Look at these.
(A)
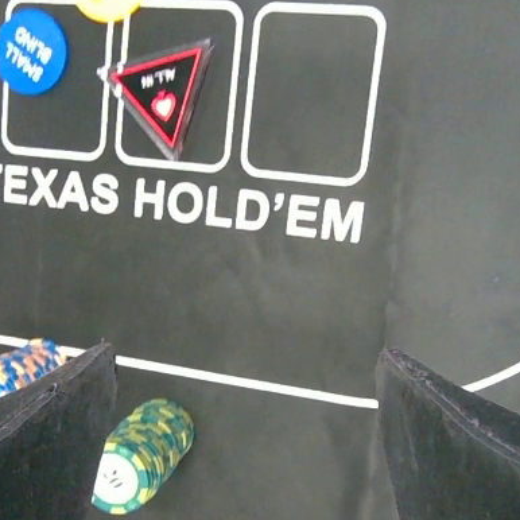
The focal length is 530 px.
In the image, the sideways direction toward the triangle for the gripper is left.
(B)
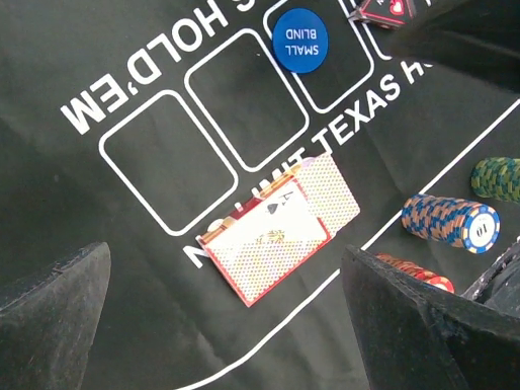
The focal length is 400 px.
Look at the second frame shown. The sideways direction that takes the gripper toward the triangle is right.
